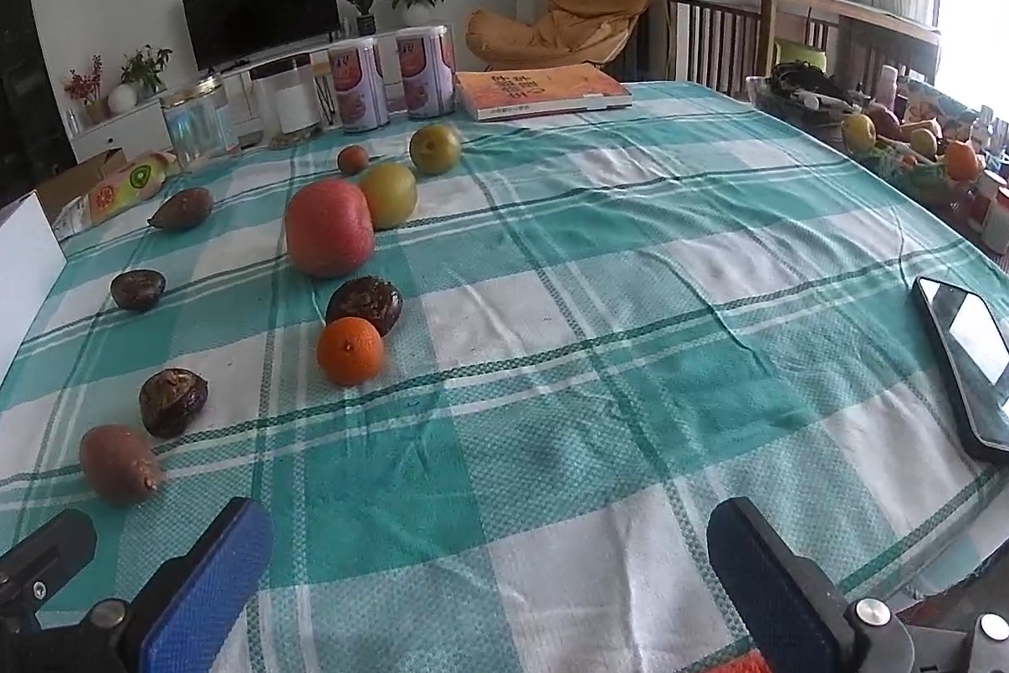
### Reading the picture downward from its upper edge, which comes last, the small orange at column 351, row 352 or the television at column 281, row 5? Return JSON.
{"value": "the small orange"}

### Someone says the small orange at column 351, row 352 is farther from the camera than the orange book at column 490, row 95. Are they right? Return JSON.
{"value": "no"}

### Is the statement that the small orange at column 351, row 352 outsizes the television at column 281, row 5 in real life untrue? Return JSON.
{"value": "yes"}

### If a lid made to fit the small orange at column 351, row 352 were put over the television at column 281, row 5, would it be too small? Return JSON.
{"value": "yes"}

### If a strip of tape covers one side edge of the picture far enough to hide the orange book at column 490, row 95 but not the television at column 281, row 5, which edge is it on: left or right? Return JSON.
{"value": "right"}

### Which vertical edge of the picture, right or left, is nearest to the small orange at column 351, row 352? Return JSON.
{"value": "left"}

